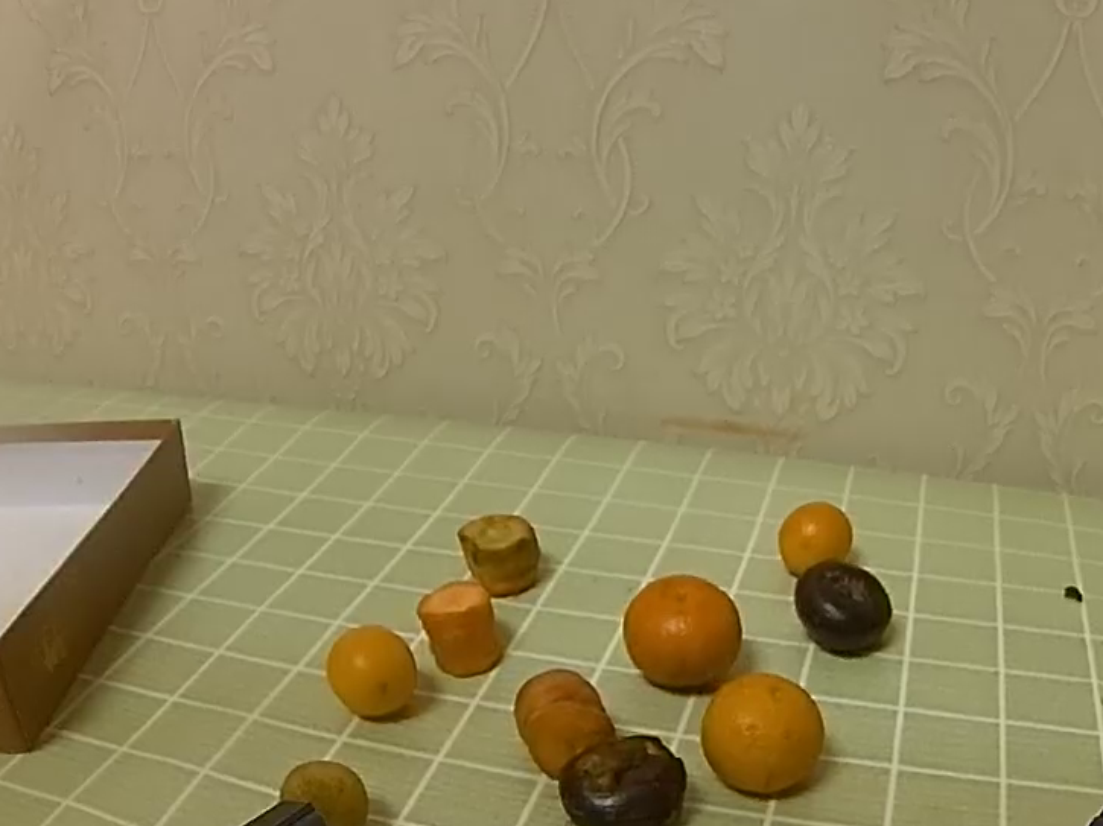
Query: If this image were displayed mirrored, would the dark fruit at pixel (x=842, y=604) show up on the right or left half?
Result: left
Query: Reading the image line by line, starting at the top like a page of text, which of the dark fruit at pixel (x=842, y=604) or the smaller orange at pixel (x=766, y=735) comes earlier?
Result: the dark fruit
